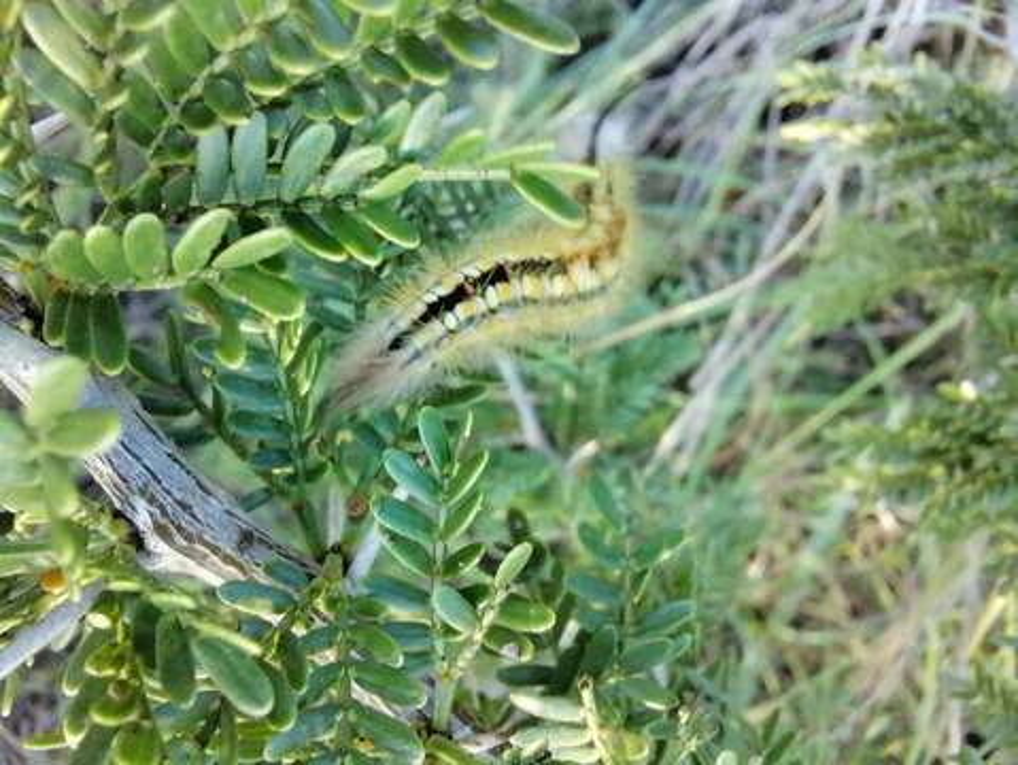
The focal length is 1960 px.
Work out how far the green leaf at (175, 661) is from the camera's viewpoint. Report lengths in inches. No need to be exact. 10
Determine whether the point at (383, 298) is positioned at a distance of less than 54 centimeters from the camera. yes
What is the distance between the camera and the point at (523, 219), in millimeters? 364
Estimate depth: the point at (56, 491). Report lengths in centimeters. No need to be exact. 22
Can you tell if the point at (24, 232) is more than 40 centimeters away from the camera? no
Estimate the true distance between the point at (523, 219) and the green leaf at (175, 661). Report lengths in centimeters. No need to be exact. 14
